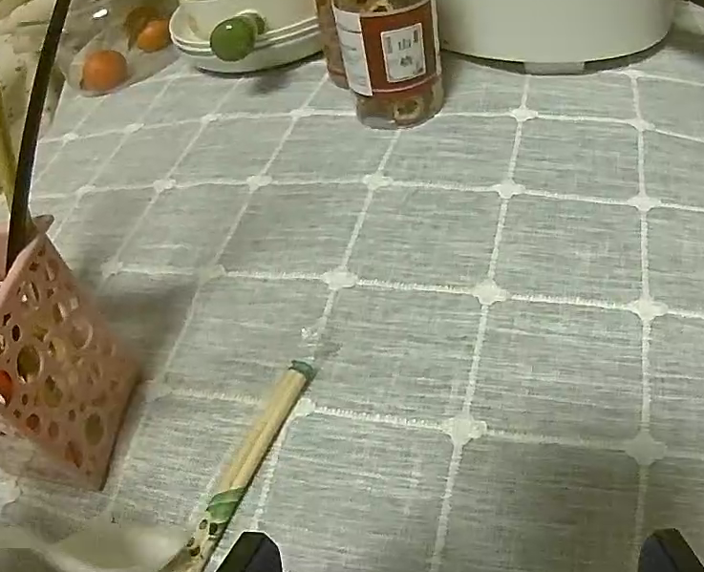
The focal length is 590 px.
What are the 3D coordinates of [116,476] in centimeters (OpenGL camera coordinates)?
(-10.8, -7.9, -23.9)

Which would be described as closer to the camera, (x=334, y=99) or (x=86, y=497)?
(x=86, y=497)

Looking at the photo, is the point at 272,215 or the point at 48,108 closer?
the point at 272,215

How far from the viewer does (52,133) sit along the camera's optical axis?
46.9 cm

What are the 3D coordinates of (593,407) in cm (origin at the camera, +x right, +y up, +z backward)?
(9.4, -4.6, -21.2)

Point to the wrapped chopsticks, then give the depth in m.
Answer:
[247,451], 0.228 m

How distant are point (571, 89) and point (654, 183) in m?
0.10

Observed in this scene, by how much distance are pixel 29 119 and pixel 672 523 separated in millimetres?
265

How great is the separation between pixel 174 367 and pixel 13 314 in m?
0.10

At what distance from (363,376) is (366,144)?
162 mm

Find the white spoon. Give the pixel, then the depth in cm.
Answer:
(114, 546), 21.7 cm

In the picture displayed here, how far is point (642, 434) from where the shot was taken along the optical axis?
0.20 metres

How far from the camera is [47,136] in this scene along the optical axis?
0.47m

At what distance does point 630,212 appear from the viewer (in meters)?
0.27

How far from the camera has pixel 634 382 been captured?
214mm

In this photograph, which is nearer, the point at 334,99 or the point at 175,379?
the point at 175,379

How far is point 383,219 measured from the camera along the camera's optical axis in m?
0.30

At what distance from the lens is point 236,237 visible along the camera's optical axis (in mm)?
319

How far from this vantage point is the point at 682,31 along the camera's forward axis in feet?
1.27
